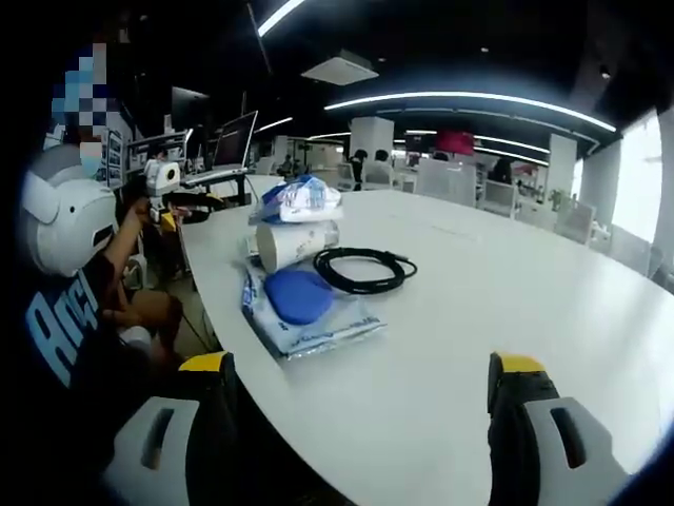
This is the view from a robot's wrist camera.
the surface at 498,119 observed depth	3.517 m
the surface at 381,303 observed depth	0.274 m
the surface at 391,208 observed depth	0.833 m
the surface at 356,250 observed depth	0.378 m
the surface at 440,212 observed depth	0.836 m
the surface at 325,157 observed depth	4.922 m
